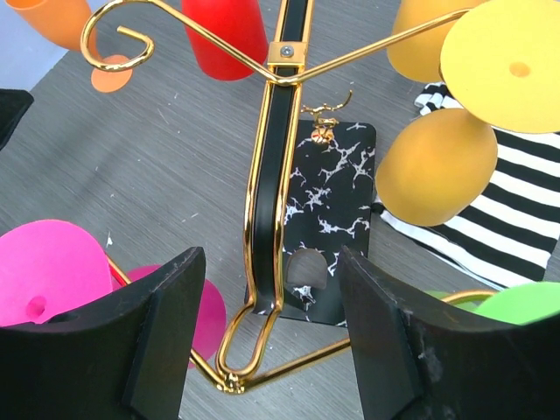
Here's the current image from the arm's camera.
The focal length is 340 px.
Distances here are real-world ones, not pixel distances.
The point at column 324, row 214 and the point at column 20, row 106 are 0.345m apart.
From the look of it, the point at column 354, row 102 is 0.491m from the camera.
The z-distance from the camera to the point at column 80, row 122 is 0.556m.
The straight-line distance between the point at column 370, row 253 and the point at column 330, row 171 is 0.115m.
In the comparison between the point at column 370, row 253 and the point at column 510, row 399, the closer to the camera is the point at column 510, row 399.
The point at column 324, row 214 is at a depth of 0.429m.
